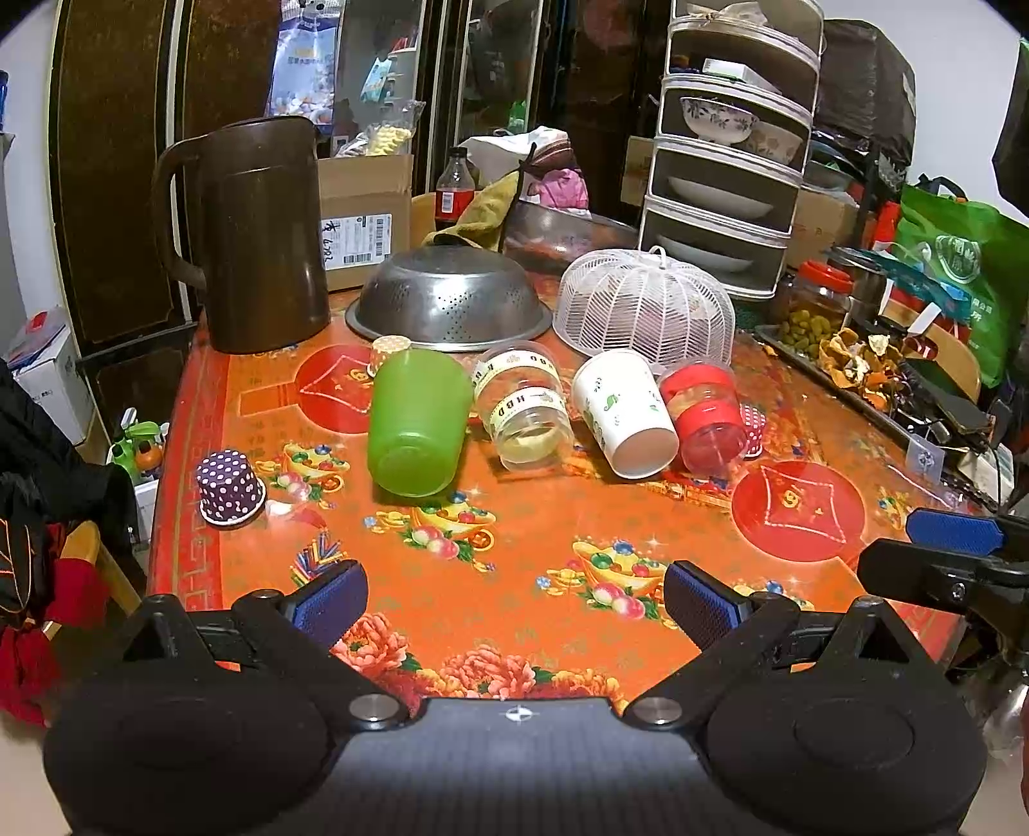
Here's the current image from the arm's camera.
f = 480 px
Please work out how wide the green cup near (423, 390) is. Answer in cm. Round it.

6 cm

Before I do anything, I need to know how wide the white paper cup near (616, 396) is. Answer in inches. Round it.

2 in

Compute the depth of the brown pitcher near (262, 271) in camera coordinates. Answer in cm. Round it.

41 cm

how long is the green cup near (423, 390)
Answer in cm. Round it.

10 cm

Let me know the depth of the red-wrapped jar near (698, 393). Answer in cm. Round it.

33 cm

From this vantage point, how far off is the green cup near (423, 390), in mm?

286 mm

